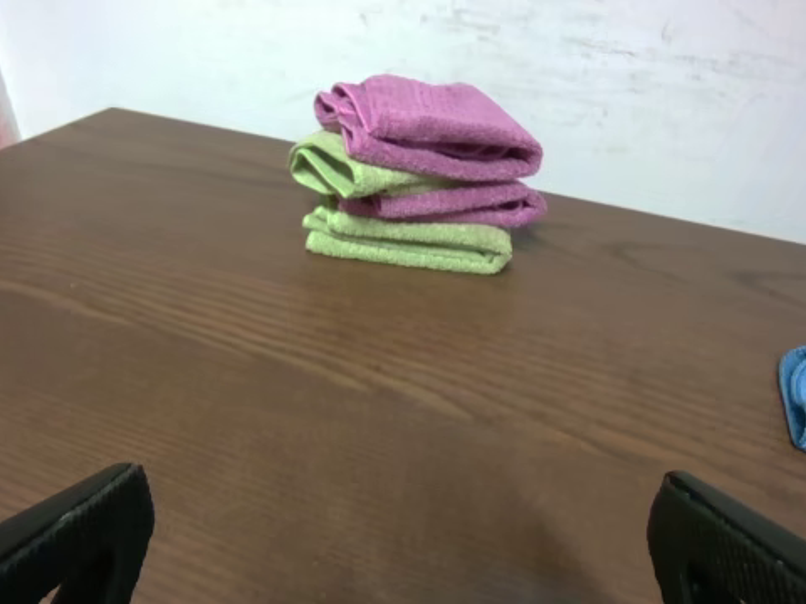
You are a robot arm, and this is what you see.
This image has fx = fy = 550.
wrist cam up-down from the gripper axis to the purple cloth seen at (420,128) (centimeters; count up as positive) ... 1.6
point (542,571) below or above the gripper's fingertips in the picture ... below
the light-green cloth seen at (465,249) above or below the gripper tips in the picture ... above
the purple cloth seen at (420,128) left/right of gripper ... right
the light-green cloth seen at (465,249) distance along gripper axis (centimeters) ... 33.1
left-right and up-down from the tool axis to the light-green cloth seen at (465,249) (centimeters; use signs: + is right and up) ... 5.3, -7.8
